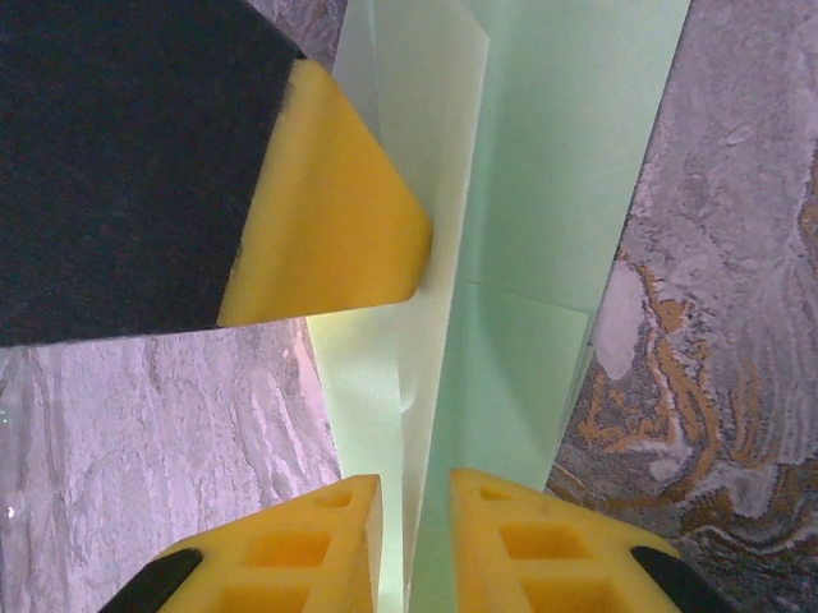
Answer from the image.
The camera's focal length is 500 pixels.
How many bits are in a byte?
Eight bits.
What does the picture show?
Yellow gripper fingers and a black and yellow object are close to folded pale green sheets on a marbled grey and brown surface.
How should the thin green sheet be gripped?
Gently, by its raised edge.
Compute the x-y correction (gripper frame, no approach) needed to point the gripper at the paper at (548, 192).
Right: 2.8 centimeters and up: 4.9 centimeters
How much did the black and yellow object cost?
I can't tell from the photo.
